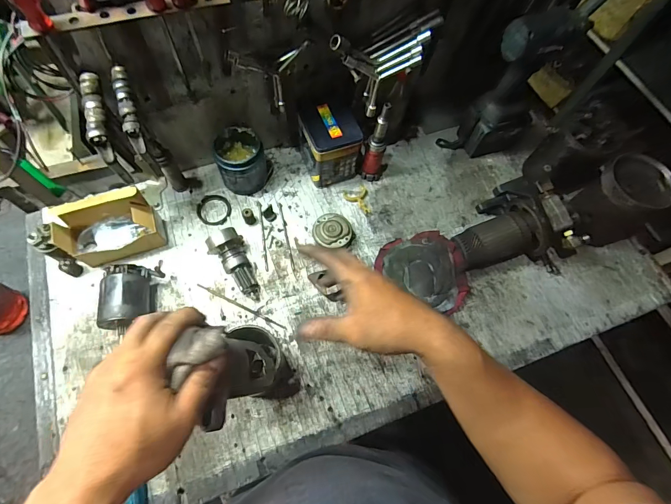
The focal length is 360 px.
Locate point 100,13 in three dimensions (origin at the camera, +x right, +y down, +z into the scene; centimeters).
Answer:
(-27.5, -27.9, 41.4)

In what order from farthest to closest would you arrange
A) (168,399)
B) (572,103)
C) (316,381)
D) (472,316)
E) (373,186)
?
(572,103)
(373,186)
(472,316)
(316,381)
(168,399)

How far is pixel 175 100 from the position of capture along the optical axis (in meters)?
0.59

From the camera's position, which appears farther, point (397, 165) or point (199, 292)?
point (397, 165)

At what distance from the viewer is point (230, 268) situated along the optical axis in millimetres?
625

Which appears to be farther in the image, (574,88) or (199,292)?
(574,88)

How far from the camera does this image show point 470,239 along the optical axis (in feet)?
2.11

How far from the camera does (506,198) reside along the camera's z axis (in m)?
0.71

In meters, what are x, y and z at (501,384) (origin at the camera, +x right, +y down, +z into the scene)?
(0.160, 0.127, 0.349)

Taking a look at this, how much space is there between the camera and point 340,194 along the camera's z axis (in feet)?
2.43

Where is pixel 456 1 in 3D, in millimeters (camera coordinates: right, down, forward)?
(195, -404, 578)

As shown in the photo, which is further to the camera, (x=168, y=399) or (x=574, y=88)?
(x=574, y=88)

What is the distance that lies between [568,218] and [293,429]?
579mm

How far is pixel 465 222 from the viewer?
0.74 m

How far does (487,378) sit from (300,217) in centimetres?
46.6

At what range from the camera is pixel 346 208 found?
2.392 feet

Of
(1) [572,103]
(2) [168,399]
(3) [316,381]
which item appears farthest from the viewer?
(1) [572,103]

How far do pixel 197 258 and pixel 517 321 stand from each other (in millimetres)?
607

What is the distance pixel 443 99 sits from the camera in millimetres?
782

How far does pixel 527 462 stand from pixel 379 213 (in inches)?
19.01

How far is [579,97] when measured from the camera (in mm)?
1317

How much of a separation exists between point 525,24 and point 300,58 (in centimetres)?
34.5

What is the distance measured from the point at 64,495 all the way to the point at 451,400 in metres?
0.34
